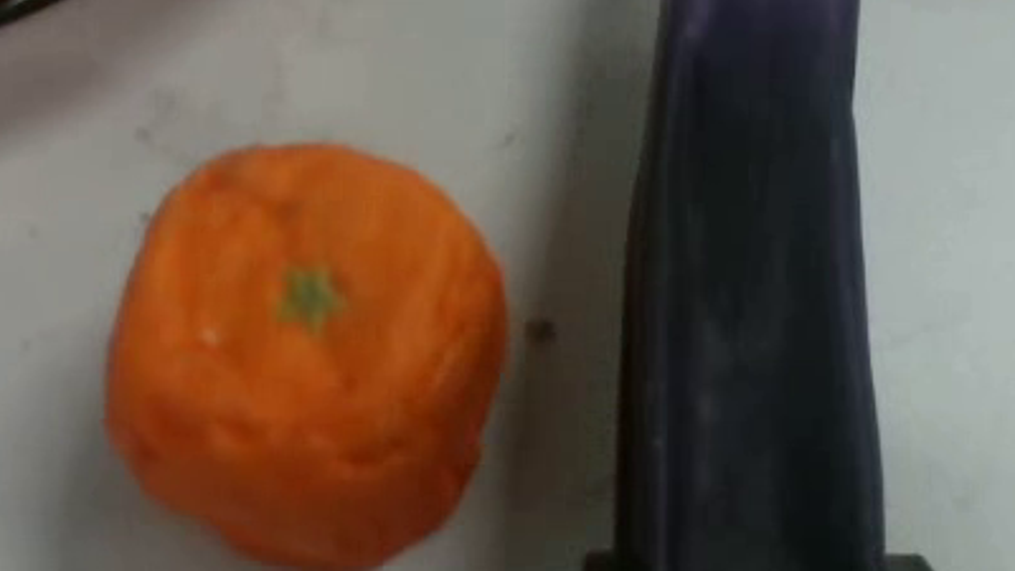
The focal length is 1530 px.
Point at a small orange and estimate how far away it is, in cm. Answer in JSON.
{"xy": [310, 336], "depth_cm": 20.6}
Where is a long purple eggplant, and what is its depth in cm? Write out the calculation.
Location: (749, 491)
Edge pixels: (625, 324), (863, 312)
Size in pixels = √((863 - 625)² + (324 - 312)²) = 238 px
Physical size ≈ 2.9 cm
Distance = focal length · physical size / size in pixels = 1530 · 2.9 / 238 = 18.6 cm
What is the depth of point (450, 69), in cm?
26.8
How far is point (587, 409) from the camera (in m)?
0.252
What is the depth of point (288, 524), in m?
0.214
